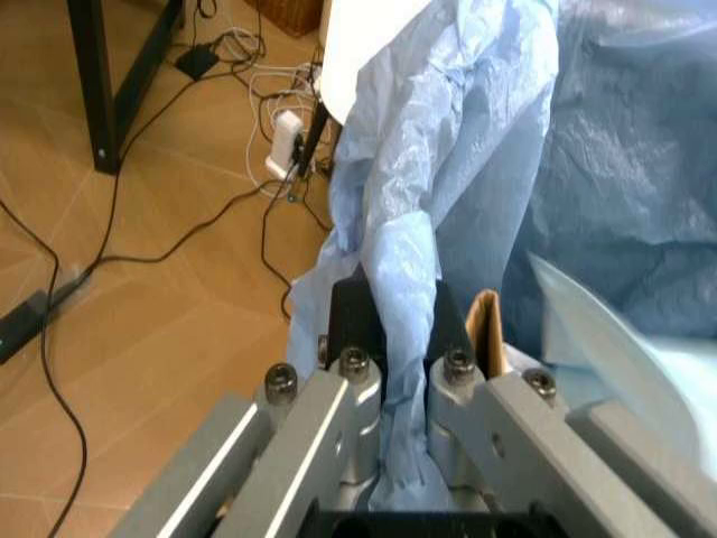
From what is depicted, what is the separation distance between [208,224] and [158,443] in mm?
494

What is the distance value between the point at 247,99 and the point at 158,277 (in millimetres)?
721

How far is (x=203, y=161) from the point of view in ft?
3.94

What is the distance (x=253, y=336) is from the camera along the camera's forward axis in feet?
3.19

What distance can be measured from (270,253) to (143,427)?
0.49m

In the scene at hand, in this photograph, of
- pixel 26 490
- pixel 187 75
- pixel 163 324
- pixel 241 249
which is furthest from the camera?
pixel 187 75

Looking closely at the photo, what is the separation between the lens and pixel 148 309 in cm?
90.6

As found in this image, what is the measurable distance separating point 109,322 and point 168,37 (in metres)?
0.92

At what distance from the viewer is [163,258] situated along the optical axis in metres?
0.98

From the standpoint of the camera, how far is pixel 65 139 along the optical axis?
3.458ft

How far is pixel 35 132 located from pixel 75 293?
0.45 meters

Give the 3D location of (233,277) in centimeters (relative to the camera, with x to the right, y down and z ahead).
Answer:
(-35.5, 1.2, 103.4)

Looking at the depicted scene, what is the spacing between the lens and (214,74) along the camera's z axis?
1.44 metres

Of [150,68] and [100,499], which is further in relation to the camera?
[150,68]

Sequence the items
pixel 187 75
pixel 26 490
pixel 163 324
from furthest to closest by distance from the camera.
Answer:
pixel 187 75, pixel 163 324, pixel 26 490

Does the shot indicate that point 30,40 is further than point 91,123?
Yes

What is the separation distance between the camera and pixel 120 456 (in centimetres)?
74.3

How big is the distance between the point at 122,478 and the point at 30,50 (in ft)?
3.66

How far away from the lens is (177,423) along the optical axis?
81.1 centimetres

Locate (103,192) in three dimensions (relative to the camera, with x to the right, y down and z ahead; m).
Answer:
(-0.719, -0.169, 1.014)

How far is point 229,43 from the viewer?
1566 mm

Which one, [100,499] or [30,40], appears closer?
[100,499]

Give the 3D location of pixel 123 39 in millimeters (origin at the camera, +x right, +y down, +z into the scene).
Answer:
(-885, -657, 1356)
